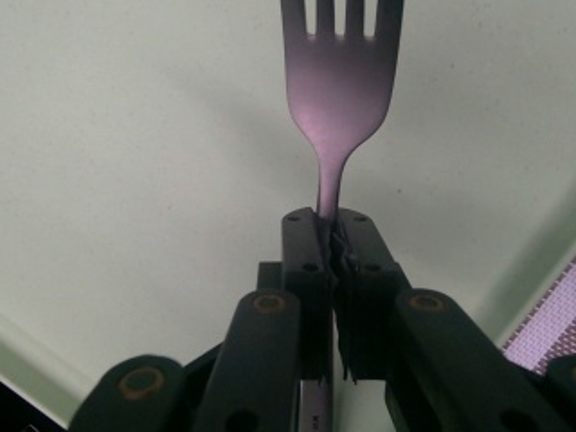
* **sensor-to-point at (404, 128) distance:** 13.8 cm
* **the point at (555, 94) z-depth:** 12.7 cm
* **depth to the point at (186, 330):** 16.5 cm
* **depth of the point at (197, 274):** 16.1 cm
* **the point at (229, 373) camera range:** 5.4 cm
* **distance the point at (555, 94) to the point at (197, 274):** 14.4 cm
* **the point at (270, 234) distance from viewpoint:** 15.3 cm
* **distance camera to the point at (98, 105):** 16.1 cm
